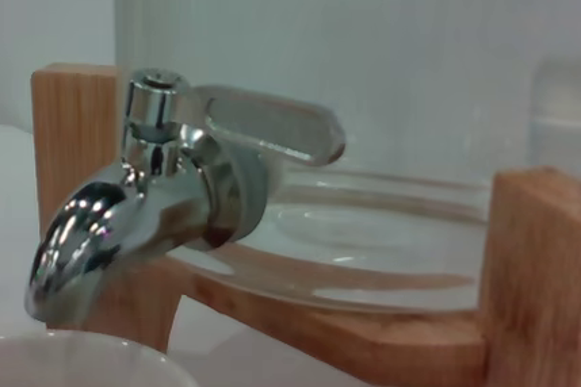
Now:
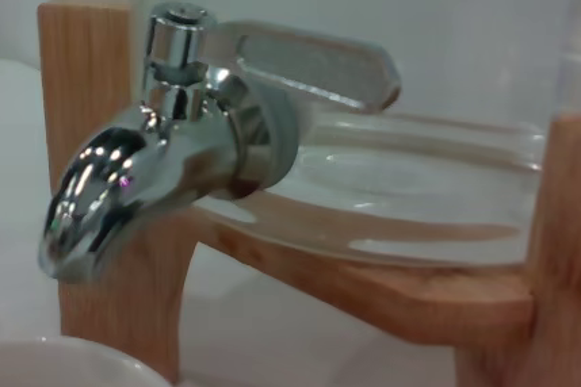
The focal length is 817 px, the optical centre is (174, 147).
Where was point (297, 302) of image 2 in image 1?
[281, 358]
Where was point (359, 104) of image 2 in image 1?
[310, 158]
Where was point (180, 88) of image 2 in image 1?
[157, 146]
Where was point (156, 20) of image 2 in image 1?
[134, 85]
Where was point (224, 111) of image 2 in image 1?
[198, 168]
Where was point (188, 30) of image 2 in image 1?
[163, 93]
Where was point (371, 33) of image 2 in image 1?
[331, 96]
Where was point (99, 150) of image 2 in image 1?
[82, 203]
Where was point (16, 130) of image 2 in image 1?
[11, 192]
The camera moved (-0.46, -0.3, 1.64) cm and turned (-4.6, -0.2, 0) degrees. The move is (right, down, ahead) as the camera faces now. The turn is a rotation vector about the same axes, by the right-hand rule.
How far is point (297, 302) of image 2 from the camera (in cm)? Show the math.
Match in image 1: (281, 358)
Lens distortion: small
With the camera's turn undone = (281, 358) rotated by (4.6, 0.2, 0) degrees = (282, 289)
Parallax in x = 282 - 297 = -15 px
Pixels from centre = 282 - 174 = 108 px
Depth = (focal length · move right - pixels from centre · move ahead) / parallax = (817 · (-0.46) - 108 · 1.64) / (-15) = (-375.82 - 177.12) / (-15) = -552.94 / (-15) = 36.9 cm
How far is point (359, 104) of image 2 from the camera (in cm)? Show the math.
Match in image 1: (310, 158)
Lens distortion: small
With the camera's turn undone = (310, 158) rotated by (4.6, 0.2, 0) degrees = (313, 92)
Parallax in x = 313 - 359 = -46 px
Pixels from centre = 313 - 174 = 139 px
Depth = (focal length · move right - pixels from centre · move ahead) / parallax = (817 · (-0.46) - 139 · 1.64) / (-46) = (-375.82 - 227.96) / (-46) = -603.78 / (-46) = 13.1 cm
